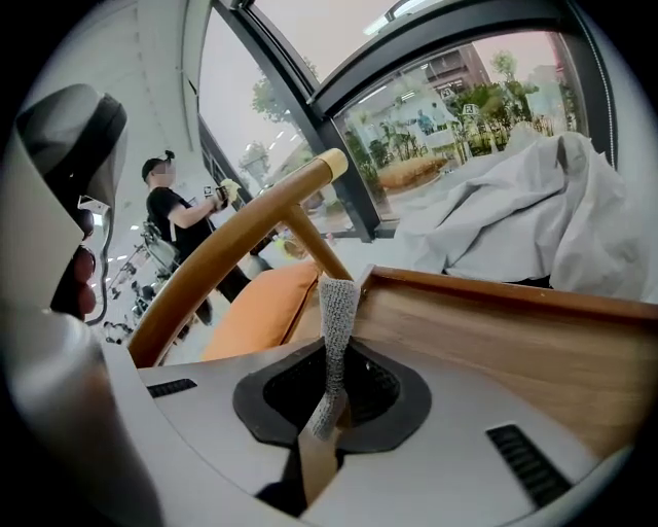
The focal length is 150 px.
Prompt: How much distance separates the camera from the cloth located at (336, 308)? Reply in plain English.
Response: In this image, the depth of the cloth located at (336, 308) is roughly 89 mm.

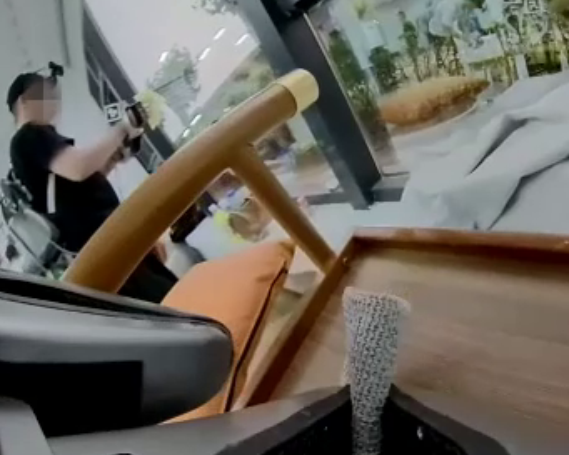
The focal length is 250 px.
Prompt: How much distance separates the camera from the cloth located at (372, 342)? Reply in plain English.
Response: In this image, the depth of the cloth located at (372, 342) is roughly 79 mm.

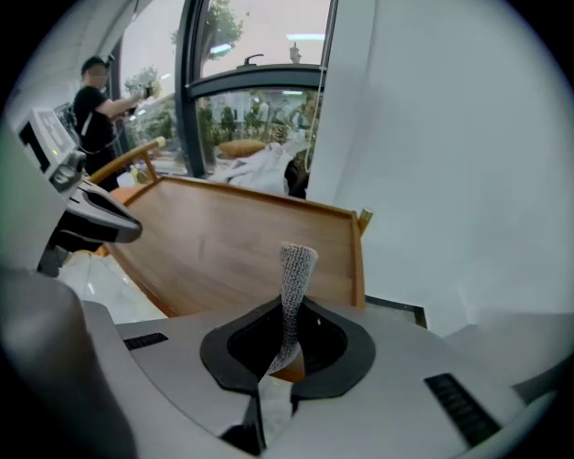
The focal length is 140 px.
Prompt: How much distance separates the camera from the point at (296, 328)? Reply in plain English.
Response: In this image, the depth of the point at (296, 328) is roughly 90 mm.

